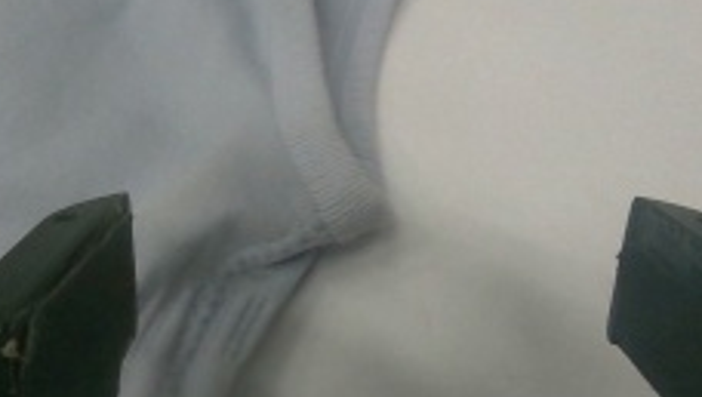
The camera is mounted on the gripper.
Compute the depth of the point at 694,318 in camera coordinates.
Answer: About 8.5 cm.
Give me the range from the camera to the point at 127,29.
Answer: Its depth is about 19.5 cm.
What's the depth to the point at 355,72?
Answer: 19.2 cm from the camera.
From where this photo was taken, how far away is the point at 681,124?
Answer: I'd say 17.9 cm.
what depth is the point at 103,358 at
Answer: Roughly 8.2 cm from the viewpoint.
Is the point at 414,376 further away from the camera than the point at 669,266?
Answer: yes
